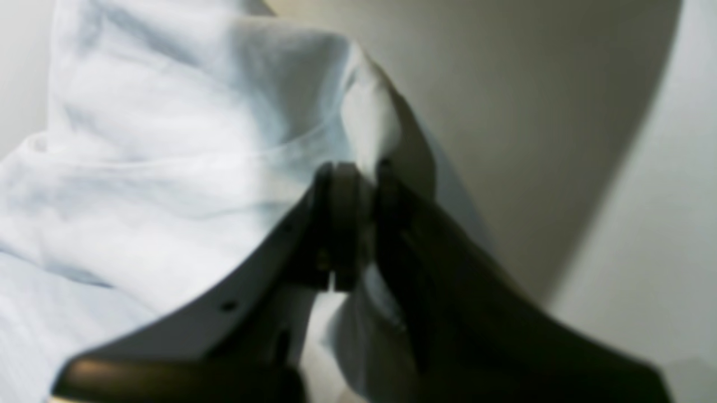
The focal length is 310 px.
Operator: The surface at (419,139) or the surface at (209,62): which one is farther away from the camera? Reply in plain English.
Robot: The surface at (209,62) lies farther out.
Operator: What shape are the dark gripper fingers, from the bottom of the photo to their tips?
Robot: Tapered, narrowing towards the tips
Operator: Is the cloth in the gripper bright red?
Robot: No, the cloth is a pale white or light blue.
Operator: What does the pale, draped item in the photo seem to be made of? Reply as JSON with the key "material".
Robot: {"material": "fabric"}
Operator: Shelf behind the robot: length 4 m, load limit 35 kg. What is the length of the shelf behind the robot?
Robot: The shelf behind the robot is 4 m long.
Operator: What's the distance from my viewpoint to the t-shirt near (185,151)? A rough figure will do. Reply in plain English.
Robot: Roughly 15 cm from the viewpoint.
